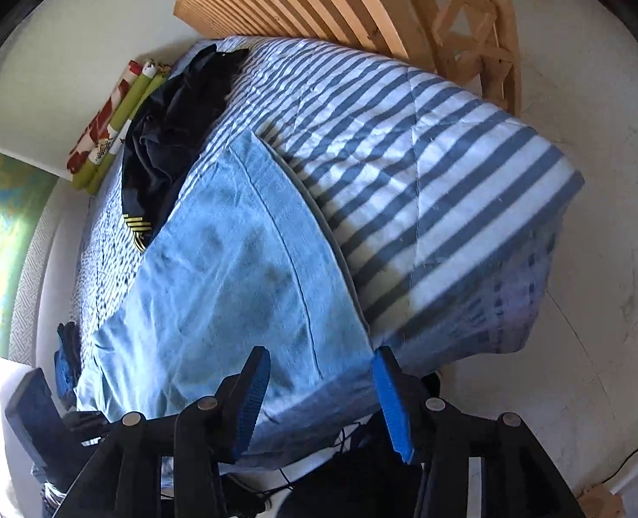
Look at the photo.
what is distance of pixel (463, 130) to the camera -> Roughly 0.123 meters.
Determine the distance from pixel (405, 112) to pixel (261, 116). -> Roughly 0.159 meters.
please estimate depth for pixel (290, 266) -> Roughly 0.154 meters.
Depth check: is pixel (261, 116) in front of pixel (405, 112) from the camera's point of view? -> No.
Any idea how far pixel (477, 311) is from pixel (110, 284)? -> Roughly 0.616 meters.
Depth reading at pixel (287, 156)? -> Roughly 0.199 meters.
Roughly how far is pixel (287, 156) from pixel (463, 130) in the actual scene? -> Roughly 0.130 meters.
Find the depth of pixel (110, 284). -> Roughly 0.442 meters.
